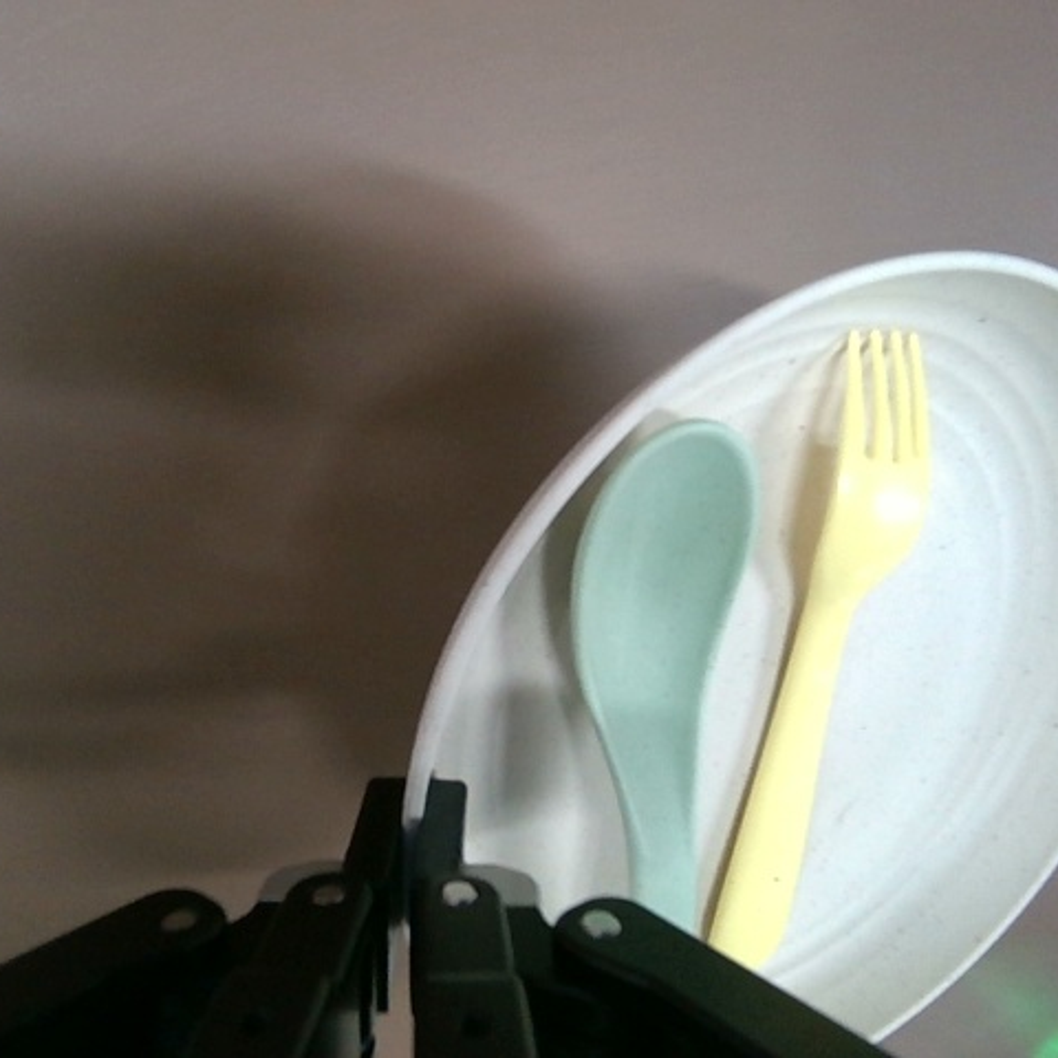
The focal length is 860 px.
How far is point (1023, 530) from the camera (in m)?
0.198
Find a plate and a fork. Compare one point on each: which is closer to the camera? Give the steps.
Plate: at (1001, 662), depth ≈ 21.0 cm
Fork: at (880, 497), depth ≈ 17.3 cm
Depths: 17.3 < 21.0
Closer: fork
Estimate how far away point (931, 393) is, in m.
0.177
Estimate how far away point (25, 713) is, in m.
0.215
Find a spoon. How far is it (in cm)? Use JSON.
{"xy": [664, 545], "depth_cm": 16.4}
